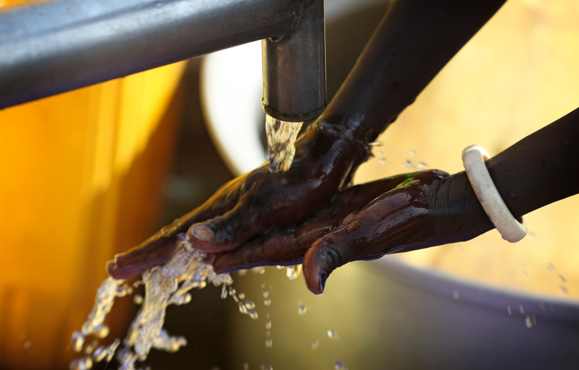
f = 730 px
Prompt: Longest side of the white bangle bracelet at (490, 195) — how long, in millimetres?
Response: 70mm

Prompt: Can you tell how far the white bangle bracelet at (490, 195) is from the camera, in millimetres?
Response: 477mm

